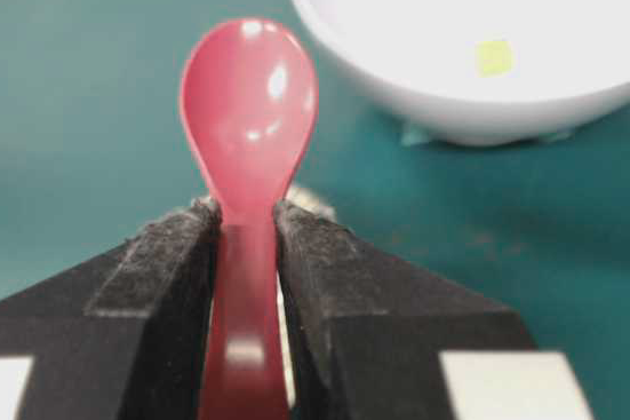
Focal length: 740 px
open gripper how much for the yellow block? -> Approximately 0.013 m.
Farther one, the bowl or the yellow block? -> The bowl, I'd say.
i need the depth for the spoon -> Maybe 0.184 m.
